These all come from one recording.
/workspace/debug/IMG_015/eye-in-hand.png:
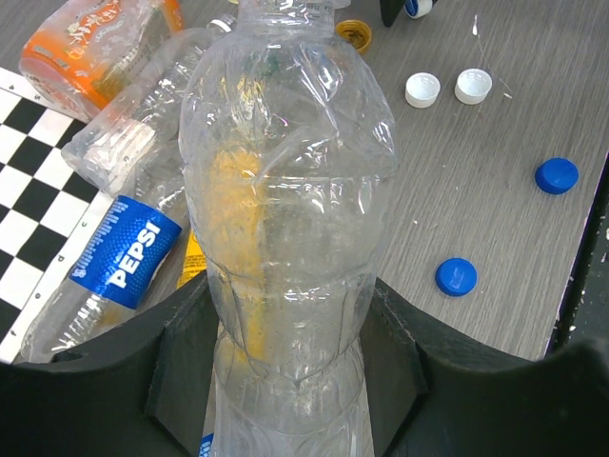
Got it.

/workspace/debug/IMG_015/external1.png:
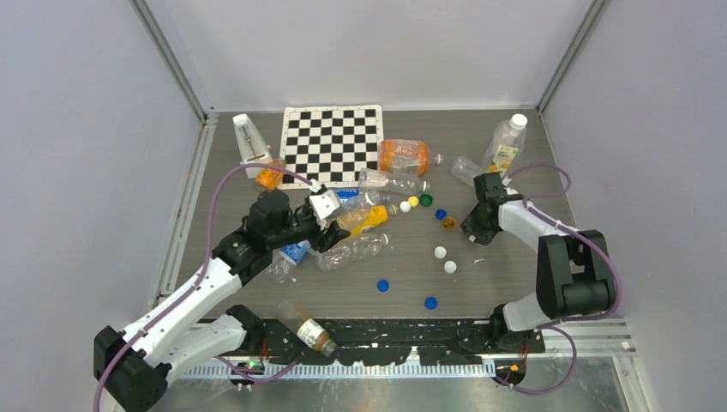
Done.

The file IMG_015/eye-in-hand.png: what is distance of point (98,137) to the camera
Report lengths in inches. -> roughly 13.5 inches
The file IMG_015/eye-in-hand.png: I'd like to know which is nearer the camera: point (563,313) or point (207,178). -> point (207,178)
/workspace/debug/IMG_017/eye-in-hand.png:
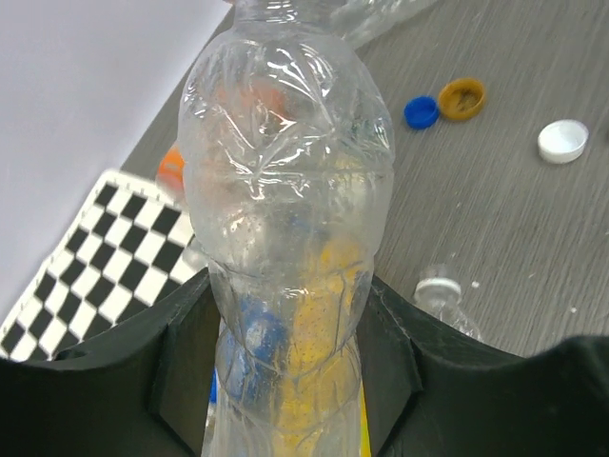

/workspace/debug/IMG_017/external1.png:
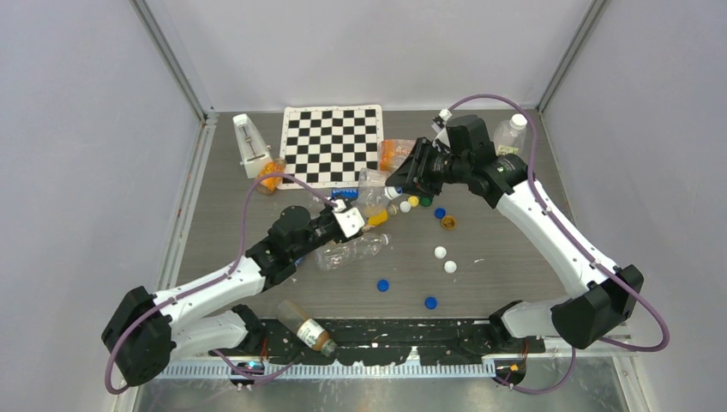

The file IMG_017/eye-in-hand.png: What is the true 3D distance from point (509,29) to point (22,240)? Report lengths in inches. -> roughly 25.1 inches
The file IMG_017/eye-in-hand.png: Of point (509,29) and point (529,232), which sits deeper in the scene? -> point (509,29)
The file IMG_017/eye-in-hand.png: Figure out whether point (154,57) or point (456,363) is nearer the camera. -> point (456,363)
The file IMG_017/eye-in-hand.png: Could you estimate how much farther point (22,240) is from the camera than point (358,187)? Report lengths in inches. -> roughly 17.6 inches
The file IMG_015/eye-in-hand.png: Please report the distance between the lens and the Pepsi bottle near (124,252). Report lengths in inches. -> roughly 12.2 inches
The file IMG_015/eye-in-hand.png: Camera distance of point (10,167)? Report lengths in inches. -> roughly 16.0 inches
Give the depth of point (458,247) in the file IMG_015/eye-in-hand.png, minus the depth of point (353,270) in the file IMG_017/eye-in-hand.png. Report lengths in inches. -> 9.6 inches
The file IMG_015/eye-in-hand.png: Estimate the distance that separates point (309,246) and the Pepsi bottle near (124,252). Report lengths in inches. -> roughly 10.0 inches
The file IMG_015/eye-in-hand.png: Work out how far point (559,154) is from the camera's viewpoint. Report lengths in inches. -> roughly 14.6 inches
